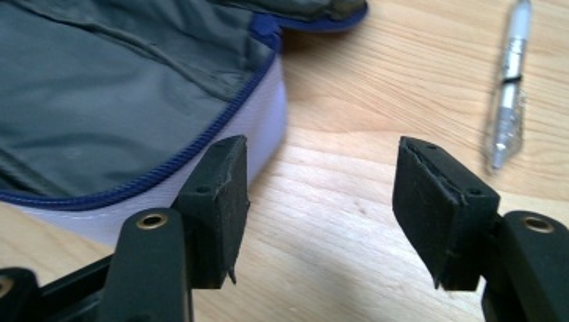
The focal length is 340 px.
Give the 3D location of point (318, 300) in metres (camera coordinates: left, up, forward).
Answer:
(-0.013, -0.053, 0.131)

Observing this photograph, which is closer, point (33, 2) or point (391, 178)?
point (391, 178)

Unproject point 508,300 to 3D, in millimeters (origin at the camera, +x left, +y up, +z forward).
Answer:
(-44, -27, 66)

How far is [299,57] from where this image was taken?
197 millimetres

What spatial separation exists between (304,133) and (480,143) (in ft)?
0.29

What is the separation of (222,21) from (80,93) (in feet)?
0.26

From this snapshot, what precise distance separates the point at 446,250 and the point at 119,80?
0.17 metres

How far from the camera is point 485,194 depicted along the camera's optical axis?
69 mm

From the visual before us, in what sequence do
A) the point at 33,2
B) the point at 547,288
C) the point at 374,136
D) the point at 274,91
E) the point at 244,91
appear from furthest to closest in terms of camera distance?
the point at 33,2, the point at 374,136, the point at 274,91, the point at 244,91, the point at 547,288

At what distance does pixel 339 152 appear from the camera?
16.4cm

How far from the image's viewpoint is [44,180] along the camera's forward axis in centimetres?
14.3

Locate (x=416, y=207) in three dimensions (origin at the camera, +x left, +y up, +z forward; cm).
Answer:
(-3.5, -1.2, 8.9)

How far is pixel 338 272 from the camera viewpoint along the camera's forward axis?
136 millimetres

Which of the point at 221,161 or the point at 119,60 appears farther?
the point at 119,60

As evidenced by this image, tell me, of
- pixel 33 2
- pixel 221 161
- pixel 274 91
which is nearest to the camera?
pixel 221 161

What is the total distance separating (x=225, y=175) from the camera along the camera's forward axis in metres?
0.08

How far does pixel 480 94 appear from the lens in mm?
183

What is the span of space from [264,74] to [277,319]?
94 mm

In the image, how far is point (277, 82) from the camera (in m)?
0.15

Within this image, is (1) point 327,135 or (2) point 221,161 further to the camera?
(1) point 327,135

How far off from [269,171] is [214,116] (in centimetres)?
3.9

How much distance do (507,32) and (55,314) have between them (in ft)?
0.85

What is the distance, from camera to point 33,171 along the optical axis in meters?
0.14
